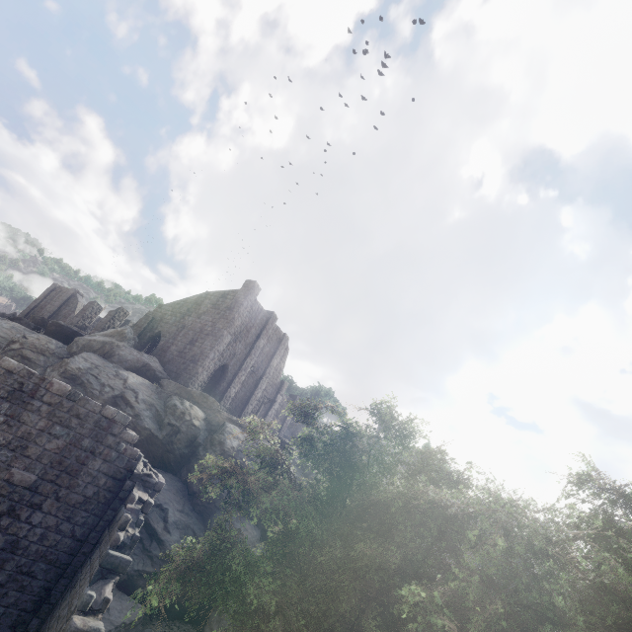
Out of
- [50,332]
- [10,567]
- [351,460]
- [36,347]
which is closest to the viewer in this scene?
[351,460]

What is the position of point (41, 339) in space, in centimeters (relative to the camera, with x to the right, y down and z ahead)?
(-1878, 159, 2166)

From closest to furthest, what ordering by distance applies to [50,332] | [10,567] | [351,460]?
[351,460]
[10,567]
[50,332]

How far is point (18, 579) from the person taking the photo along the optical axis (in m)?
10.3

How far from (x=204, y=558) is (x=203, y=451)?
12.8 metres

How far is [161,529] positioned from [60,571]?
5.17 metres

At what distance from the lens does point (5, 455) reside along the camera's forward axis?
10.8 metres

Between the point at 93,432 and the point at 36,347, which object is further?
the point at 36,347

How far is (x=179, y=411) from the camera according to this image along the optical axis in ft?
67.2

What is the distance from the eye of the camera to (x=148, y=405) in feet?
67.3

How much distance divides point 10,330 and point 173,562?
27996 mm

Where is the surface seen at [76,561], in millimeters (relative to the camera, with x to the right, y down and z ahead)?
(-8324, 8530, 10984)

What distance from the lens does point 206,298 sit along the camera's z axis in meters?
32.9

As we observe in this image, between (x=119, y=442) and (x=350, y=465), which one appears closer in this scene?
(x=350, y=465)

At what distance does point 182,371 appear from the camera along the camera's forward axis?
91.2 feet

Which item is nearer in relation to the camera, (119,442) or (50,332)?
(119,442)

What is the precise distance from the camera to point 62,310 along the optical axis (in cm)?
3838

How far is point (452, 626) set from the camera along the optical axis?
13.0 ft

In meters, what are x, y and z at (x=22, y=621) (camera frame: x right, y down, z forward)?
(-9.47, 9.85, 10.19)

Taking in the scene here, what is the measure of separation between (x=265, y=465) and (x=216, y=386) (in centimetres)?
2048

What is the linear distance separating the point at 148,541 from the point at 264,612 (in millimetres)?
10951

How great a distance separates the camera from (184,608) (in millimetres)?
15086

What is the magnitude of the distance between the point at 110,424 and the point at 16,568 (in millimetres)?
4828
